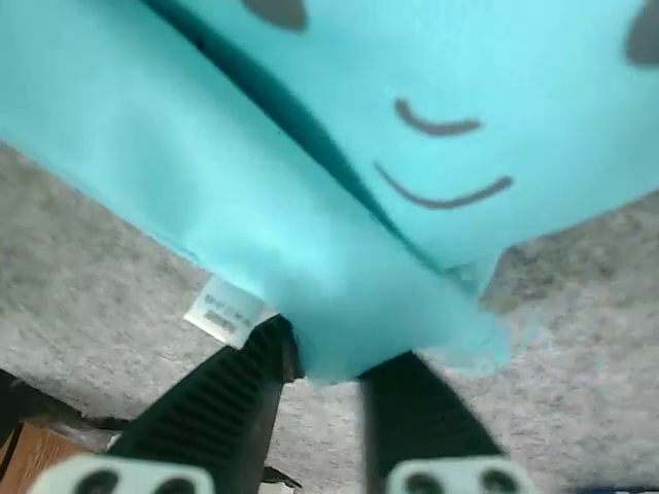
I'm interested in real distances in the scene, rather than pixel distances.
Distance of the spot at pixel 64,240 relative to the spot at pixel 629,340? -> Somewhere around 6.7 inches.
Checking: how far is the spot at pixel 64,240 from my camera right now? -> About 5.5 inches.
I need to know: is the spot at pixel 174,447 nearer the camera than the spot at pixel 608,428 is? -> Yes
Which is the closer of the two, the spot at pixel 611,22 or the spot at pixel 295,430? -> the spot at pixel 611,22
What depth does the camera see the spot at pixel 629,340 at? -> 5.3 inches from the camera.
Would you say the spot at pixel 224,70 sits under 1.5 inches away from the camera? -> No
